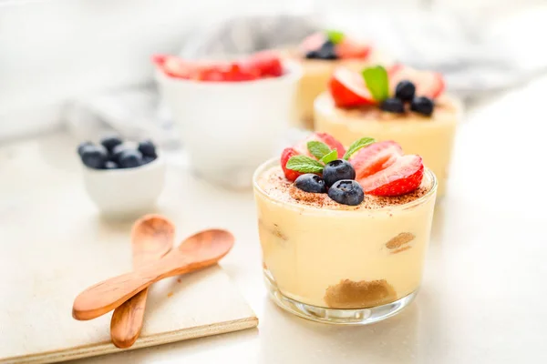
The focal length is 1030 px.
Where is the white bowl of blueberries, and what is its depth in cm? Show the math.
Position in the image: (122, 175)
Edges: (78, 146), (157, 198)
Size in the image = sqrt((157 - 78)**2 + (198 - 146)**2) = 95 px
Actual size ~ 5.5 cm
Depth = focal length * actual size / size in the image = 1030 * 5.5 / 95 = 59.6 cm
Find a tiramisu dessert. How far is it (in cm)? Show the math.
Position in the image: (344, 227)
Edges: (336, 322), (351, 144)
Size in the image = sqrt((351 - 336)**2 + (322 - 144)**2) = 179 px
Actual size ~ 8.5 cm
Depth = focal length * actual size / size in the image = 1030 * 8.5 / 179 = 48.9 cm
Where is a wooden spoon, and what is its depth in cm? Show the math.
Position in the image: (152, 273)
Edges: (72, 313), (232, 237)
Size in the image = sqrt((232 - 72)**2 + (313 - 237)**2) = 177 px
Actual size ~ 8.9 cm
Depth = focal length * actual size / size in the image = 1030 * 8.9 / 177 = 51.8 cm
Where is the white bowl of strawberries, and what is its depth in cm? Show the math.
Position in the image: (230, 112)
Edges: (157, 79), (284, 130)
Size in the image = sqrt((284 - 157)**2 + (130 - 79)**2) = 137 px
Actual size ~ 8.9 cm
Depth = focal length * actual size / size in the image = 1030 * 8.9 / 137 = 66.9 cm
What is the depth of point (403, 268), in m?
0.494
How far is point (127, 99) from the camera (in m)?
0.789
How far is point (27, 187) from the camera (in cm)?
66.6
